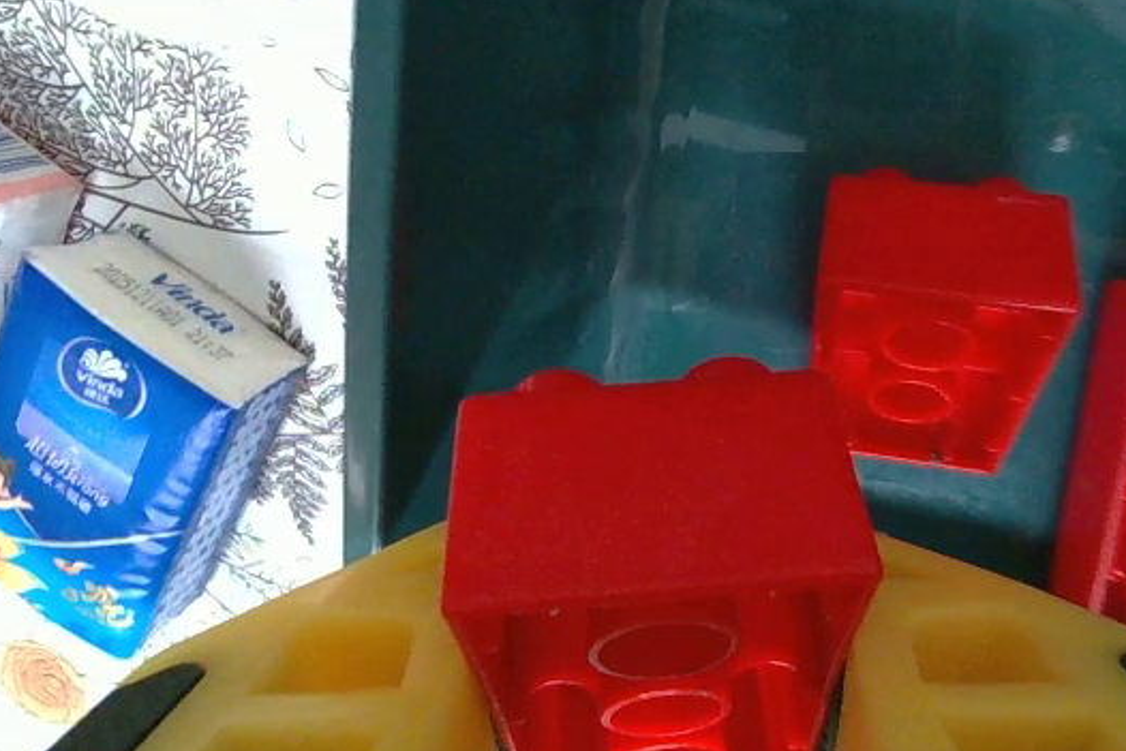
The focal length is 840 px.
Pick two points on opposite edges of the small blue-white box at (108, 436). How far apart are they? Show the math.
Real span: about 7.7 cm
Edge pixels: (32, 604), (183, 271)
Apparent span = sqrt((183 - 32)^2 + (604 - 271)^2) = 366 px
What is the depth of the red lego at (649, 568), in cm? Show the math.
Real span: about 3.2 cm
Edge pixels: (446, 568), (880, 568)
Apparent span = 880 - 446 = 434 px
Depth = focal length * real span / apparent span = 840 * 3.2 / 434 = 6.2 cm
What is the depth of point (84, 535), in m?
0.17
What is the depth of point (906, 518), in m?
0.15
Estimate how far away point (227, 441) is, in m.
0.16
